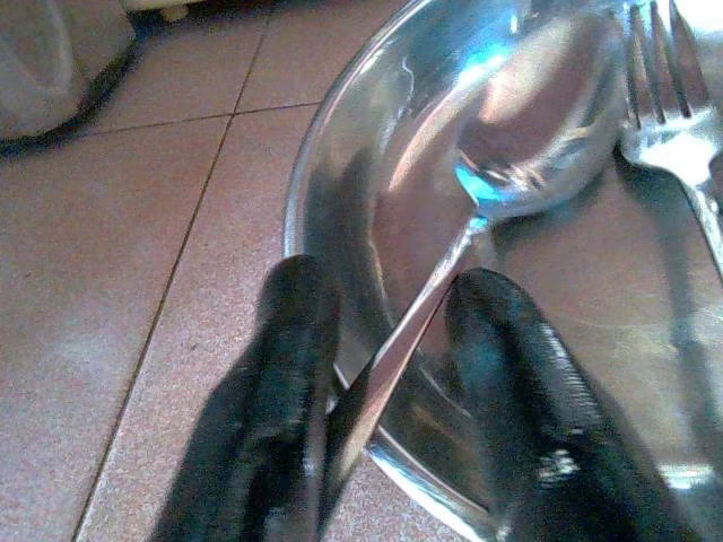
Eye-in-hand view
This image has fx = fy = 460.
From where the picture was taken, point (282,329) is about 74 mm away.
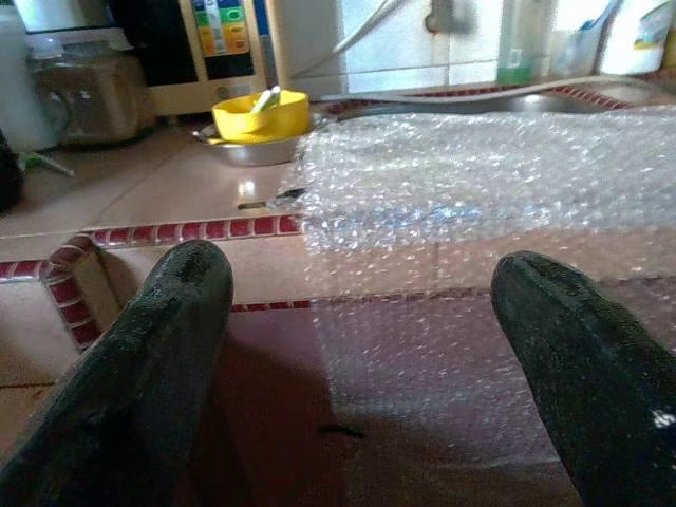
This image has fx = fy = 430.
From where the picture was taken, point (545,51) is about 790 mm away.
